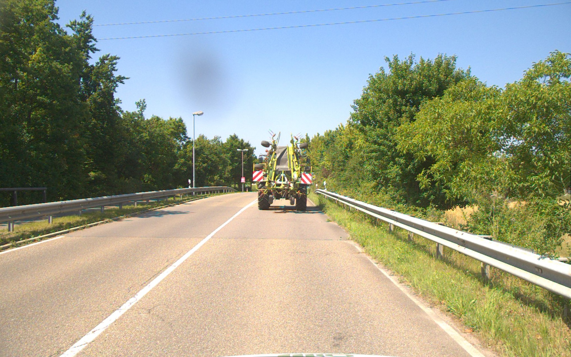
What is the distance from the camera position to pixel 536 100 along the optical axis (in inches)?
491

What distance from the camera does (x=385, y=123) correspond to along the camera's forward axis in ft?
60.9

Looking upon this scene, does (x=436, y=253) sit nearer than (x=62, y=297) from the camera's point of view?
No

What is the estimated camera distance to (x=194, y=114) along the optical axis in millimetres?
37669

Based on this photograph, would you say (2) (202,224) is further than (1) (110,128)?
No

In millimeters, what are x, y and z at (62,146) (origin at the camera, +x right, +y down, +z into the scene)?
(-11289, -1395, 23848)

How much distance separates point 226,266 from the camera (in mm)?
8283

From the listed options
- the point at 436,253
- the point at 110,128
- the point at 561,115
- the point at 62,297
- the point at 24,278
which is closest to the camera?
the point at 62,297

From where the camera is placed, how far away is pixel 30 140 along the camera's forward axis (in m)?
21.4

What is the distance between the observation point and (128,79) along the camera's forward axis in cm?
3225

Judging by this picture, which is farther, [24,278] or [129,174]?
[129,174]

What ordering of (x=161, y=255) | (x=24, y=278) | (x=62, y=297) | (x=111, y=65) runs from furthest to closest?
(x=111, y=65)
(x=161, y=255)
(x=24, y=278)
(x=62, y=297)

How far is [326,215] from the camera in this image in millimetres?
20201

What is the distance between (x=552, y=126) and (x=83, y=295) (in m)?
12.5

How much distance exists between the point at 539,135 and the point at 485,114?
1424mm

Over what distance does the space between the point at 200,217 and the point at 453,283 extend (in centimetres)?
1326

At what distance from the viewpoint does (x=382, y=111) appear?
20612mm

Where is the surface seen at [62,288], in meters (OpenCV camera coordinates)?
(-3.10, 1.47, 6.54)

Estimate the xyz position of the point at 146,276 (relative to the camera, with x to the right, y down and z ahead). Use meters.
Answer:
(-2.18, 1.46, 7.30)

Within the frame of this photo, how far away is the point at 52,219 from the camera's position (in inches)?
534

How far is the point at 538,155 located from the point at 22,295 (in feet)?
39.8

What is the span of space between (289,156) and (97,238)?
12061 mm

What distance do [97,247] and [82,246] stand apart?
52 centimetres
